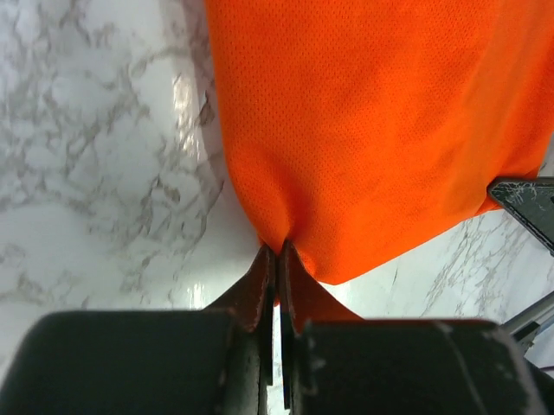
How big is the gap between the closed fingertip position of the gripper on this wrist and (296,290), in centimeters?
5.9

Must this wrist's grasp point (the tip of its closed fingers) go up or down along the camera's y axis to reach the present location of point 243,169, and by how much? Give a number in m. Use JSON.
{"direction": "up", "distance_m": 0.033}

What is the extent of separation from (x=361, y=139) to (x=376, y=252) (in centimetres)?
7.3

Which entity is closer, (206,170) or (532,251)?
(206,170)

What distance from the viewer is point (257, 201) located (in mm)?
130

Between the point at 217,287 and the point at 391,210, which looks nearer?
the point at 217,287

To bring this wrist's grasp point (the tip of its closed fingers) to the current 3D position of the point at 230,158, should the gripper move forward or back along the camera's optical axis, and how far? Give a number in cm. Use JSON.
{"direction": "back", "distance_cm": 2.8}

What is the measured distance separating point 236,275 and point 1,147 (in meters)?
0.097

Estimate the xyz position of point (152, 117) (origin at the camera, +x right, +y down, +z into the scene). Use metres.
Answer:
(-0.041, -0.029, 0.107)

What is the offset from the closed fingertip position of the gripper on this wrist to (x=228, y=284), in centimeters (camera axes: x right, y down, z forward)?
(-2.3, 1.6, 0.5)

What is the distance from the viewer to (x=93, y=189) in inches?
4.20

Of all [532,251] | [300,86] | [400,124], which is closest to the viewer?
[300,86]

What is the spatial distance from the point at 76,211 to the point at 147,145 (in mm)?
31

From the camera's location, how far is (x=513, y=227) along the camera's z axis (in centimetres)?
30.7

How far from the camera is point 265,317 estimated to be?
0.072m

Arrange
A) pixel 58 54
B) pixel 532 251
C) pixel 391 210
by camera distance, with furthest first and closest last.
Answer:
pixel 532 251, pixel 391 210, pixel 58 54

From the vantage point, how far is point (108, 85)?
97mm

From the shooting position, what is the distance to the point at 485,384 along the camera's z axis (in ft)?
0.095

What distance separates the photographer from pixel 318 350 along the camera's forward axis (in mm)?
32

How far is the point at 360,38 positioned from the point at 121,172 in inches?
3.68

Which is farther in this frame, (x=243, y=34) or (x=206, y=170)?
(x=206, y=170)

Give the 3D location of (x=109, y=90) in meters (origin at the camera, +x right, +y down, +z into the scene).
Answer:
(-0.050, -0.034, 0.098)

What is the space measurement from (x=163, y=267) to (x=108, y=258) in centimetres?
2.1

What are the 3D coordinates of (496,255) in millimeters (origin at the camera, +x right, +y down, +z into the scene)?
(201, 44, 316)

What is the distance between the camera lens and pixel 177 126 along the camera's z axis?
11.2 cm

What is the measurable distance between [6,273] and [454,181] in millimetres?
206

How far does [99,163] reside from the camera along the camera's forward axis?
10.5 cm
